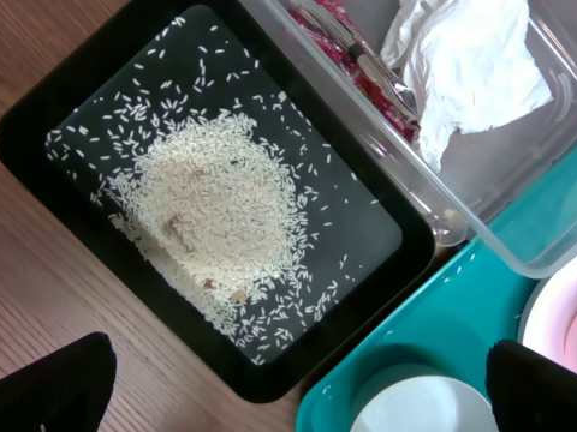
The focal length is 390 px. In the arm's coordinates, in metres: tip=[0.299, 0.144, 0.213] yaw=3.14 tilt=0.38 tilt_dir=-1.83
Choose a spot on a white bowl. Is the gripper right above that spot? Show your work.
White bowl: pixel (416, 407)
Spot straight below the gripper: (274, 235)
Error right in the picture: about 0.122 m
Error up in the picture: about -0.152 m
Picture right, in the arm's axes = (cos(yaw), sin(yaw)) = (cos(3.14), sin(3.14)) = (-1.000, 0.002)
Picture up, in the arm's axes = (-sin(yaw), cos(yaw)) = (-0.002, -1.000)
Move = error right * picture right + error up * picture up = 0.122 * (-1.000, 0.002) + (-0.152) * (-0.002, -1.000) = (-0.122, 0.152) m
Target = tip + move = (0.299, 0.144) + (-0.122, 0.152) = (0.177, 0.296) m
Length of the move = sqrt((-0.122)^2 + 0.152^2) = 0.195 m
Lined up (within 0.02 m)? 0.195 >= 0.02, so no
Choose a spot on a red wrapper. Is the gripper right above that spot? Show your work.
Red wrapper: pixel (364, 82)
Spot straight below the gripper: (274, 235)
Error right in the picture: about 0.062 m
Error up in the picture: about 0.114 m
Picture right, in the arm's axes = (cos(yaw), sin(yaw)) = (cos(3.14), sin(3.14)) = (-1.000, 0.002)
Picture up, in the arm's axes = (-sin(yaw), cos(yaw)) = (-0.002, -1.000)
Move = error right * picture right + error up * picture up = 0.062 * (-1.000, 0.002) + 0.114 * (-0.002, -1.000) = (-0.062, -0.114) m
Target = tip + move = (0.299, 0.144) + (-0.062, -0.114) = (0.237, 0.030) m
Length of the move = sqrt((-0.062)^2 + (-0.114)^2) = 0.130 m
Lined up (within 0.02 m)? 0.130 >= 0.02, so no
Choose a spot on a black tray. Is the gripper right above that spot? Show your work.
Black tray: pixel (25, 120)
Spot straight below the gripper: (274, 235)
Error right in the picture: about -0.175 m
Error up in the picture: about 0.086 m
Picture right, in the arm's axes = (cos(yaw), sin(yaw)) = (cos(3.14), sin(3.14)) = (-1.000, 0.002)
Picture up, in the arm's axes = (-sin(yaw), cos(yaw)) = (-0.002, -1.000)
Move = error right * picture right + error up * picture up = -0.175 * (-1.000, 0.002) + 0.086 * (-0.002, -1.000) = (0.175, -0.086) m
Target = tip + move = (0.299, 0.144) + (0.175, -0.086) = (0.474, 0.058) m
Length of the move = sqrt(0.175^2 + (-0.086)^2) = 0.195 m
Lined up (within 0.02 m)? 0.195 >= 0.02, so no
